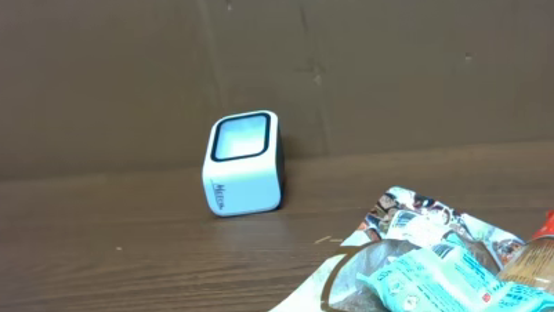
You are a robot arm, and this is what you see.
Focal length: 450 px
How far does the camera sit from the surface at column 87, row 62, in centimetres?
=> That's 72.8 centimetres.
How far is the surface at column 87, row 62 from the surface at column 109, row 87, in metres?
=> Straight line: 0.048 metres.
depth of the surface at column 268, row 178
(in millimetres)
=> It's 510 millimetres away.
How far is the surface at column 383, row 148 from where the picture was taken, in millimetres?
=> It's roughly 618 millimetres from the lens.
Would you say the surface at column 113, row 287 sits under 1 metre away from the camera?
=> yes
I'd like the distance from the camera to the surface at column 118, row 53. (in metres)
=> I'd estimate 0.701 metres.
